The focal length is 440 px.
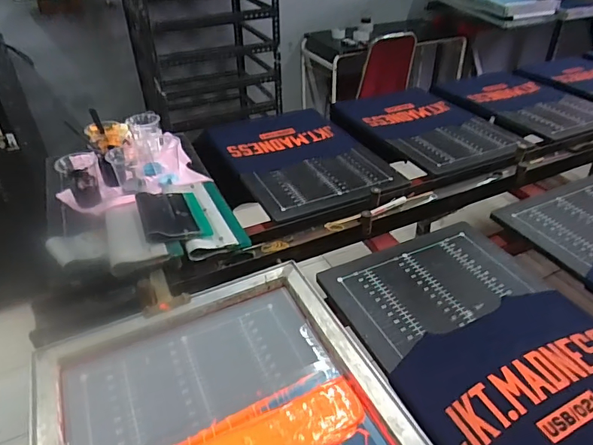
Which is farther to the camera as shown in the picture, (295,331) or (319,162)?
(319,162)

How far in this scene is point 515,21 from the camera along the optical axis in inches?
86.52

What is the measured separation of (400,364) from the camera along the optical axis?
0.711 meters

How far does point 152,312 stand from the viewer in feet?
2.608

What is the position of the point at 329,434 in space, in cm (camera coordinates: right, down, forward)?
(4.6, 29.0, 61.6)

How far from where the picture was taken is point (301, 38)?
8.187ft

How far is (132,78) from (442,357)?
2100 millimetres

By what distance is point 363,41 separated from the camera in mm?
2281

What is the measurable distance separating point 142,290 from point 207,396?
23.4 cm

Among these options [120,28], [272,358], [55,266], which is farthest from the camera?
[120,28]

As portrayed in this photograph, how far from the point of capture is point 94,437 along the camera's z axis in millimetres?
650

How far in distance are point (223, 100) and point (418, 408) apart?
2199 millimetres

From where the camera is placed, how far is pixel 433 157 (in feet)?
4.057

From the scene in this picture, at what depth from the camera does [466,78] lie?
2560 mm

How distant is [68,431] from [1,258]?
1.437 meters

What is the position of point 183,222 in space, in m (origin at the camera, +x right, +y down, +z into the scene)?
(-0.228, -0.001, 0.916)

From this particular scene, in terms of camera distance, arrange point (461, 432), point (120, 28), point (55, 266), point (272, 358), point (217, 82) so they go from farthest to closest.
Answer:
1. point (217, 82)
2. point (120, 28)
3. point (55, 266)
4. point (272, 358)
5. point (461, 432)

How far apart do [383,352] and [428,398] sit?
0.326 feet

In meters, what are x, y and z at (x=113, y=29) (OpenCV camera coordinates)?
(-0.854, -0.903, 2.097)

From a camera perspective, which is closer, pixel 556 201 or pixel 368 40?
pixel 556 201

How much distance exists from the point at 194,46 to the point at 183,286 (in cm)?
173.2

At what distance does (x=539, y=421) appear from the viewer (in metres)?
0.627

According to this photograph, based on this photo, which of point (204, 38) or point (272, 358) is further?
point (204, 38)
